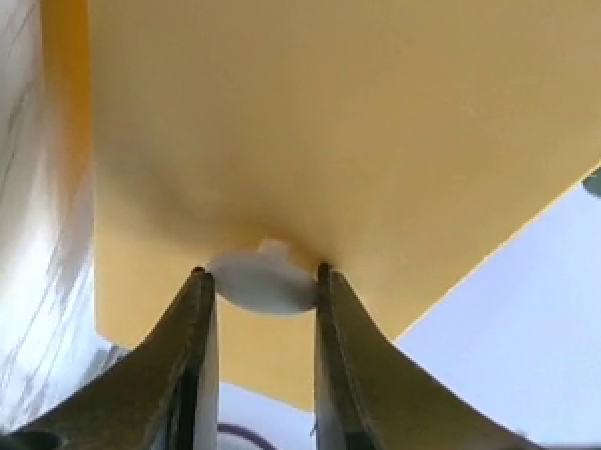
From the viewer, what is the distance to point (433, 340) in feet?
2.462

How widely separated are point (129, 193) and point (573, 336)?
0.666 m

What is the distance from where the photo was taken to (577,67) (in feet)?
0.270

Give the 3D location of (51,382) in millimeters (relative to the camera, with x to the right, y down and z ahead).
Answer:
(-81, 51, 255)

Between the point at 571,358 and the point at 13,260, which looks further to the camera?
the point at 571,358

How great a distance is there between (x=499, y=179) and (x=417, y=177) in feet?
0.036

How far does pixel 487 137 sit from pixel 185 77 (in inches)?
1.55

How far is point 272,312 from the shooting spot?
121 mm

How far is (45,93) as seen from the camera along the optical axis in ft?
0.417

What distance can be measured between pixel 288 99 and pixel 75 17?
4.8 centimetres

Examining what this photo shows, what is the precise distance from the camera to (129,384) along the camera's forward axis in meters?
0.093

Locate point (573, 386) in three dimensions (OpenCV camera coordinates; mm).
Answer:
(258, 153, 757)

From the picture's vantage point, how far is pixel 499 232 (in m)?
0.115

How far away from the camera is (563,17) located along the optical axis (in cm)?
7.7

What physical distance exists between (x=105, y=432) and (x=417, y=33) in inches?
2.07

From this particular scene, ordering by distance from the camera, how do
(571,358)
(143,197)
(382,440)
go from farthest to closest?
(571,358)
(143,197)
(382,440)

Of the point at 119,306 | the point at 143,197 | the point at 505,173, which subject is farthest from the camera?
the point at 119,306

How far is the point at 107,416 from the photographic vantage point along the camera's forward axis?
0.273ft

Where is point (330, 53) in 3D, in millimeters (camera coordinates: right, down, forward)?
(3, -20, 91)

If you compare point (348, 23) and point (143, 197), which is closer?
point (348, 23)

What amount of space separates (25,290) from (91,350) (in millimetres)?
179

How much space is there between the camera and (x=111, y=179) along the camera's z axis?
0.134 meters

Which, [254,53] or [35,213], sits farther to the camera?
[35,213]
